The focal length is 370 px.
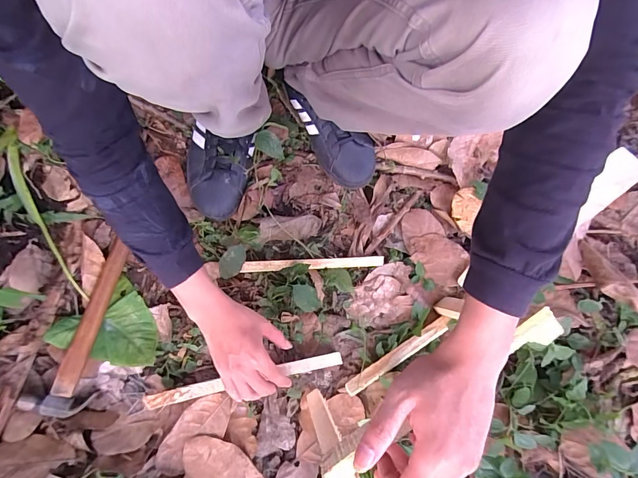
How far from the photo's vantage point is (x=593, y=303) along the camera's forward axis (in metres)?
0.58

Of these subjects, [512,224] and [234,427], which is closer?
[512,224]

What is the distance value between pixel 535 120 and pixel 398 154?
1.152ft

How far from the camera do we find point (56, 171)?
1.819 feet

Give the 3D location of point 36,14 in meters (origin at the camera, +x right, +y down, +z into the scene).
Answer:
(-0.202, -0.160, 0.264)

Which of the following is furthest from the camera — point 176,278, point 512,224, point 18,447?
point 18,447

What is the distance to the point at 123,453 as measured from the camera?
0.52 meters

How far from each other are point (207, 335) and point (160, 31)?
1.239ft

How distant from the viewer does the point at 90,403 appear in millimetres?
552

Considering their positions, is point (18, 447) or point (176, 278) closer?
point (176, 278)

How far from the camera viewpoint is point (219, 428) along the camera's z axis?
1.798 feet

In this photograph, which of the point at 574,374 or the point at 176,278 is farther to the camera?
the point at 574,374

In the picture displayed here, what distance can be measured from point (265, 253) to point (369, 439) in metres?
0.37

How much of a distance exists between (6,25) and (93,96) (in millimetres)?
77

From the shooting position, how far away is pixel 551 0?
0.700ft

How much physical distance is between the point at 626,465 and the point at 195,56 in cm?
63.6

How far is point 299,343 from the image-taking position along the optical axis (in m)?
0.60

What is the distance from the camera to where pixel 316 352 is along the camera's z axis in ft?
1.97

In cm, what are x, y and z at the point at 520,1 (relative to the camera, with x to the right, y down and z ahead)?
(11.3, -13.4, 21.3)

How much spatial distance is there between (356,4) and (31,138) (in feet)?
1.63

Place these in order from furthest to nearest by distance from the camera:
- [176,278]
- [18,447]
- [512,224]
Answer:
[18,447] → [176,278] → [512,224]

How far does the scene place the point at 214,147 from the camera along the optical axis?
0.58 m

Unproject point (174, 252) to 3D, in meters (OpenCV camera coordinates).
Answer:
(-0.174, 0.016, 0.448)
